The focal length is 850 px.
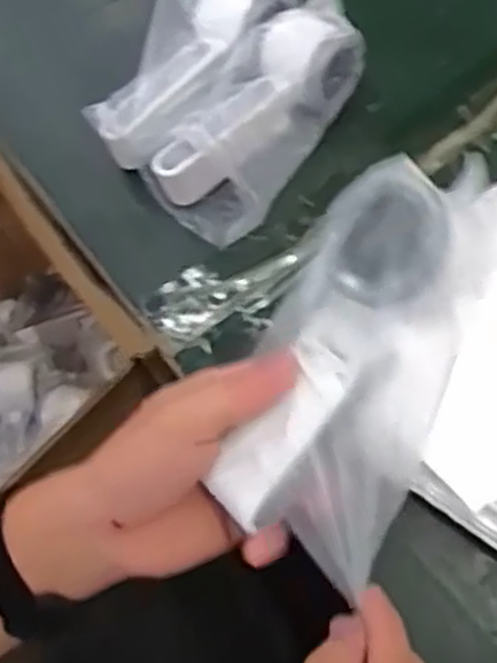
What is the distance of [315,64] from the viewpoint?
0.568 meters

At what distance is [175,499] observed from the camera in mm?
384

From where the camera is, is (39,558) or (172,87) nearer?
(39,558)

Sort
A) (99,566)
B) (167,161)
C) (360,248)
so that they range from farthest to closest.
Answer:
(167,161) > (99,566) > (360,248)

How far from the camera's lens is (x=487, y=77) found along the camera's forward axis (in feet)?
1.948

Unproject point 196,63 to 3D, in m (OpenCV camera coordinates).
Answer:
(-0.035, -0.189, 0.596)

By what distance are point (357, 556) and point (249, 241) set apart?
0.265m

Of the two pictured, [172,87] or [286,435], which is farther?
[172,87]

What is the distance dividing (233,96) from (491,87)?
0.185m

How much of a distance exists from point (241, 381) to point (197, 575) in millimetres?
306

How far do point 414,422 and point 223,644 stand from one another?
1.012 feet

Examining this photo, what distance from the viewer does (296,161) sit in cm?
58.3

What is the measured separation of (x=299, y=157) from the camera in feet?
1.913

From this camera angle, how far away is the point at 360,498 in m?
0.369

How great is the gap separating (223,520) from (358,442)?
0.073 metres

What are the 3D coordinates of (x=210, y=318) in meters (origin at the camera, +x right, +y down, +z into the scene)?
(-0.024, -0.009, 0.561)

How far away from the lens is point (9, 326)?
44.30 inches

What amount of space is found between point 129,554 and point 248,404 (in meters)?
0.089

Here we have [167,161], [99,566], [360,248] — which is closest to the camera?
[360,248]

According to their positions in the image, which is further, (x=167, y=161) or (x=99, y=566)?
(x=167, y=161)

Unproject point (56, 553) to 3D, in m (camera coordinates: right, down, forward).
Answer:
(-0.086, 0.101, 0.397)

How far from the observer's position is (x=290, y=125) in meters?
0.588

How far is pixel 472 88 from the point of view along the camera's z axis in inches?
23.27
